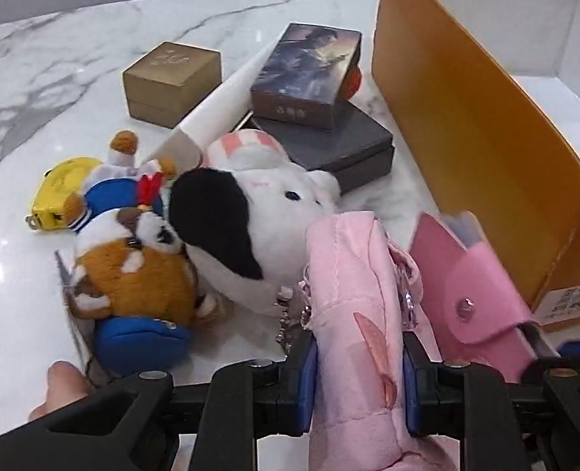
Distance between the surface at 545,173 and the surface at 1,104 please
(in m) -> About 0.465m apart.
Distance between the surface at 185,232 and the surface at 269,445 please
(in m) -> About 0.102m apart.
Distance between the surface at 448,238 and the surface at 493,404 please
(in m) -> About 0.122m apart.
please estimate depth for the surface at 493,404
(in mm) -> Close to 76mm.
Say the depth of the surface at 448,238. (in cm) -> Close to 19.1cm.
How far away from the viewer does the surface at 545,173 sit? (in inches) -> 7.4in, roughly.
